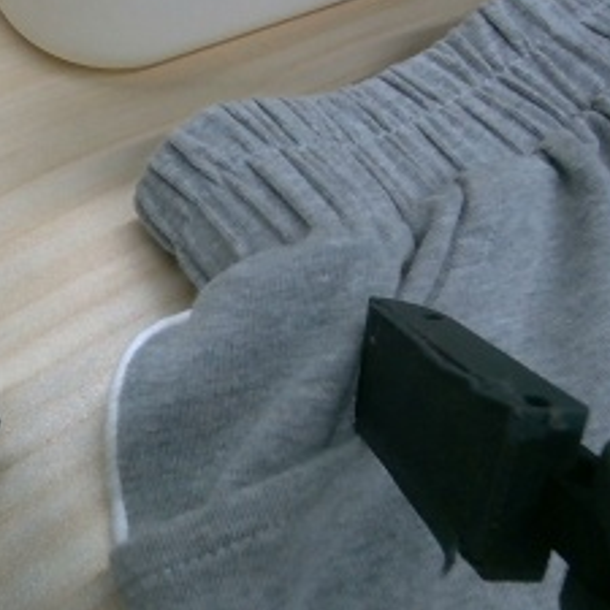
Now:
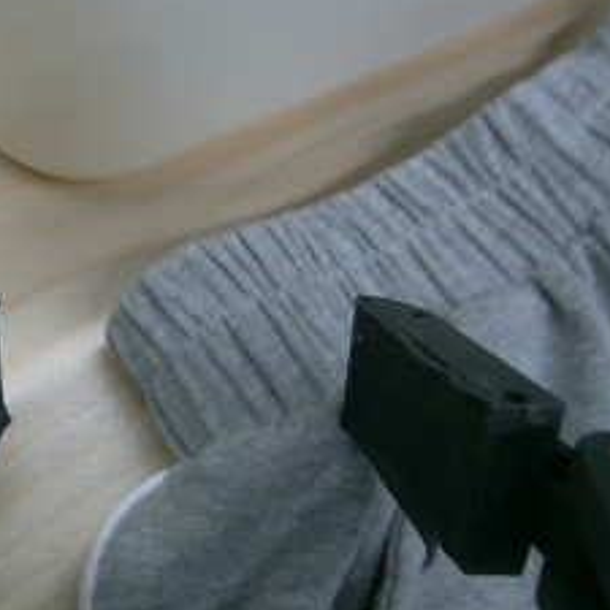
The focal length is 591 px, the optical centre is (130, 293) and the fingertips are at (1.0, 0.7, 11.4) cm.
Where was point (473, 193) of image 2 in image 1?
[476, 82]
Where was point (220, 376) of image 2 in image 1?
[247, 211]
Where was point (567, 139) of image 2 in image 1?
[564, 27]
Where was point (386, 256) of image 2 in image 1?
[396, 135]
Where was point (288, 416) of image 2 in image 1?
[312, 234]
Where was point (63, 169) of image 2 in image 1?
[89, 59]
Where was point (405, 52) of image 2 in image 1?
out of view
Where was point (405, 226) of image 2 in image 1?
[413, 110]
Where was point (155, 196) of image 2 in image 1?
[175, 87]
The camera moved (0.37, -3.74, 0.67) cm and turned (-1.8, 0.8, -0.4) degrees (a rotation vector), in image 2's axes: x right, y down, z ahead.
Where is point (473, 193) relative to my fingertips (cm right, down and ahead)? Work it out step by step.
Same point in image 1: (476, 82)
Lens distortion: small
With the camera's turn undone = (476, 82) rotated by (1.8, -0.8, 0.4) degrees = (471, 65)
Parallax in y = 65 - 193 = -128 px
Pixels from centre = 65 - 293 = -228 px
Depth = (focal length * move down - pixels from centre * move ahead) / parallax = (591 * (-3.74) - (-228) * 0.67) / (-128) = (-2210.34 - (-152.76)) / (-128) = -2057.58 / (-128) = 16.1 cm
Right of the camera = (x - centre x) * depth / focal length = (473 - 130) * 16.1 / 591 = 9.3 cm
Down from the camera = (y - centre y) * depth / focal length = (193 - 293) * 16.1 / 591 = -2.7 cm
Offset = (right, down, depth) - fingertips = (9.3, -2.7, 16.1) - (1.0, 0.7, 11.4) = (8.3, -3.4, 4.7) cm
Between the fingers? no
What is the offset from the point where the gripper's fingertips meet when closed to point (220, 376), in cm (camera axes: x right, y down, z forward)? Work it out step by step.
Same point in image 1: (247, 211)
Lens distortion: small
With the camera's turn undone = (247, 211) rotated by (1.8, -0.8, 0.4) degrees = (240, 193)
Parallax in y = 193 - 376 = -183 px
Pixels from centre = 193 - 293 = -100 px
Depth = (focal length * move down - pixels from centre * move ahead) / parallax = (591 * (-3.74) - (-100) * 0.67) / (-183) = (-2210.34 - (-67)) / (-183) = -2143.34 / (-183) = 11.7 cm
Right of the camera = (x - centre x) * depth / focal length = (220 - 130) * 11.7 / 591 = 1.8 cm
Down from the camera = (y - centre y) * depth / focal length = (376 - 293) * 11.7 / 591 = 1.6 cm
Offset = (right, down, depth) - fingertips = (1.8, 1.6, 11.7) - (1.0, 0.7, 11.4) = (0.8, 0.9, 0.3) cm
Between the fingers? yes
